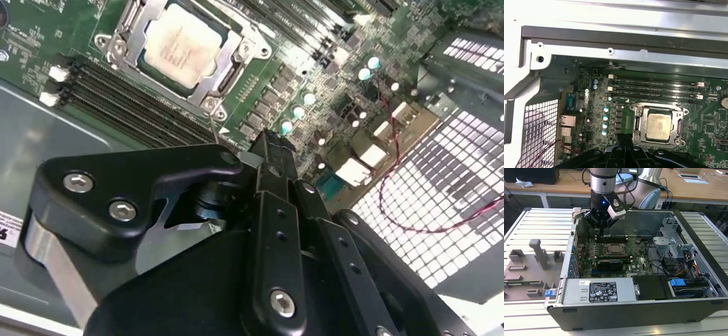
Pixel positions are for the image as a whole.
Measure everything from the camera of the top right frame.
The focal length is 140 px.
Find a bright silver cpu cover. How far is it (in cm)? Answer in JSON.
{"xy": [639, 123], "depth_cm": 23.8}
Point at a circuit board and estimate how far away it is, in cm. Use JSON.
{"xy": [710, 115], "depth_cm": 24.0}
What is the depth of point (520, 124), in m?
0.12
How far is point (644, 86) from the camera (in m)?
0.24
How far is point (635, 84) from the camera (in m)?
0.24
